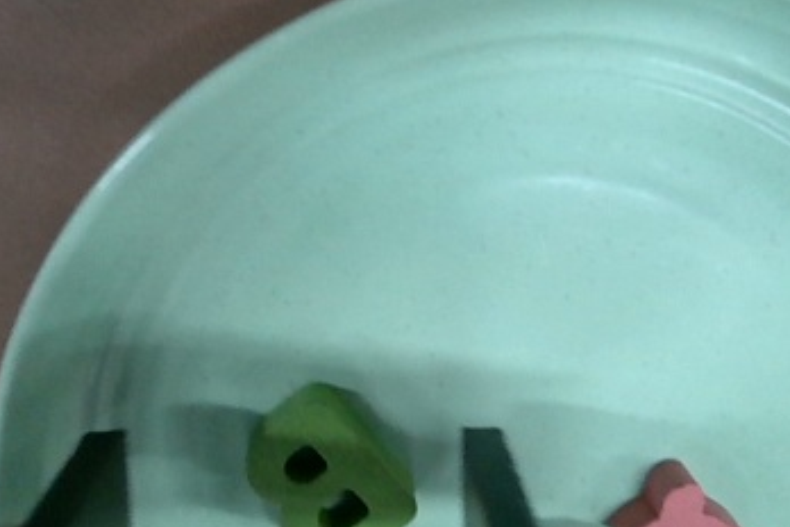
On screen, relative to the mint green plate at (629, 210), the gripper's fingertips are lower.
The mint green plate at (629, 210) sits 7.8 cm from the gripper's fingertips.
